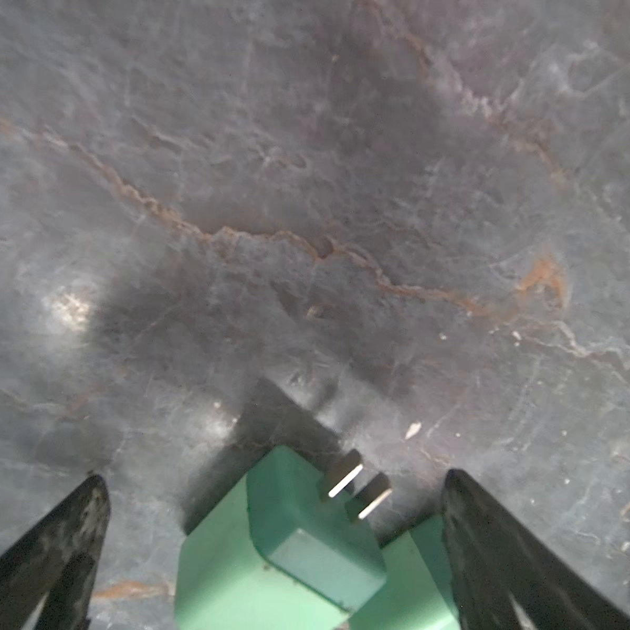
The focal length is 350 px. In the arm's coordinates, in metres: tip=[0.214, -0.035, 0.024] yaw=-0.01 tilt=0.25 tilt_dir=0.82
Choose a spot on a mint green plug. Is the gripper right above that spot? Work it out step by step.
Mint green plug: pixel (268, 546)
Going straight down, the gripper lands at: (268, 507)
Gap right in the image: about -0.001 m
Gap up in the image: about -0.002 m
Image right, in the arm's axes = (cos(yaw), sin(yaw)) = (cos(-0.01), sin(-0.01)) = (1.000, -0.010)
Image up, in the arm's axes = (-sin(yaw), cos(yaw)) = (0.010, 1.000)
Move = gap right * image right + gap up * image up = -0.001 * (1.000, -0.010) + (-0.002) * (0.010, 1.000) = (-0.001, -0.002) m
Target = tip + move = (0.214, -0.035) + (-0.001, -0.002) = (0.213, -0.037) m
Length of the move = sqrt((-0.001)^2 + (-0.002)^2) = 0.002 m
Lined up (within 0.02 m)? 0.002 < 0.02, so yes
